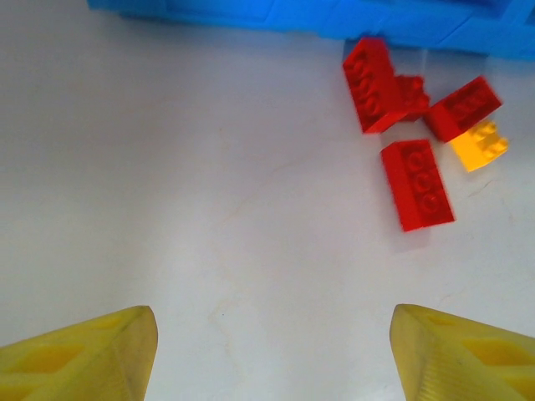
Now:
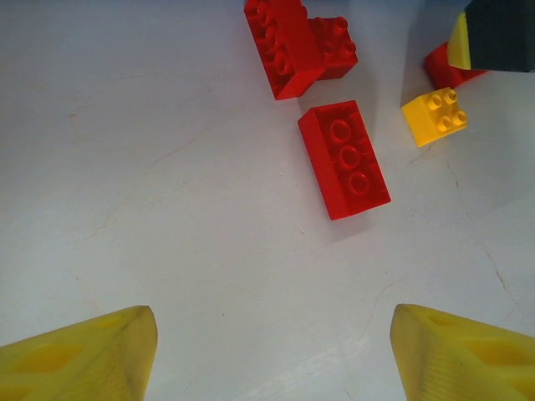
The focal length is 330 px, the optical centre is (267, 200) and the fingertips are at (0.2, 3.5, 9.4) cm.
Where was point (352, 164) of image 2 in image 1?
[425, 188]
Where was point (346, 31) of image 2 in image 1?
[422, 87]
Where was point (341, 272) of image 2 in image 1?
[409, 277]
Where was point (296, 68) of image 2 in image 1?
[387, 109]
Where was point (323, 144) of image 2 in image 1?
[403, 170]
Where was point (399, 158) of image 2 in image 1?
[461, 190]
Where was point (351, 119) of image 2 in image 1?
[424, 153]
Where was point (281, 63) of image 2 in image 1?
[371, 106]
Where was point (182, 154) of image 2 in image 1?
[293, 167]
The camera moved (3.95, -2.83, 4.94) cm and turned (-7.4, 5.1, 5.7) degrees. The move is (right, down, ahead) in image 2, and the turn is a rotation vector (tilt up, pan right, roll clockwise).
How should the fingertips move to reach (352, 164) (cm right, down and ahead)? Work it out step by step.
Same point in image 1: (425, 188)
Lens distortion: small
Corrected for the turn = (425, 188) rotated by (7.4, -5.1, -5.7) degrees = (388, 132)
Parallax in x = 388 - 352 = 36 px
Pixels from centre = 388 - 267 = 121 px
Depth = (focal length * move right - pixels from centre * move ahead) / parallax = (330 * 3.95 - 121 * 4.94) / 36 = (1303.5 - 597.74) / 36 = 705.76 / 36 = 19.6 cm
Right of the camera = (x - centre x) * depth / focal length = (352 - 267) * 19.6 / 330 = 5.0 cm
Down from the camera = (y - centre y) * depth / focal length = (164 - 200) * 19.6 / 330 = -2.1 cm
Offset = (right, down, depth) - fingertips = (5.0, -2.1, 19.6) - (0.2, 3.5, 9.4) = (4.8, -5.6, 10.2) cm
Between the fingers? no
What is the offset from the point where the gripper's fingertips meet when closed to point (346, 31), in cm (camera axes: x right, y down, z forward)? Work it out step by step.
Same point in image 1: (422, 87)
Lens distortion: small
Corrected for the turn = (422, 87) rotated by (7.4, -5.1, -5.7) degrees = (381, 28)
Parallax in x = 381 - 346 = 35 px
Pixels from centre = 381 - 267 = 114 px
Depth = (focal length * move right - pixels from centre * move ahead) / parallax = (330 * 3.95 - 114 * 4.94) / 35 = (1303.5 - 563.16) / 35 = 740.34 / 35 = 21.2 cm
Right of the camera = (x - centre x) * depth / focal length = (346 - 267) * 21.2 / 330 = 5.1 cm
Down from the camera = (y - centre y) * depth / focal length = (31 - 200) * 21.2 / 330 = -10.9 cm
Offset = (right, down, depth) - fingertips = (5.1, -10.9, 21.2) - (0.2, 3.5, 9.4) = (4.9, -14.4, 11.8) cm
Between the fingers? no
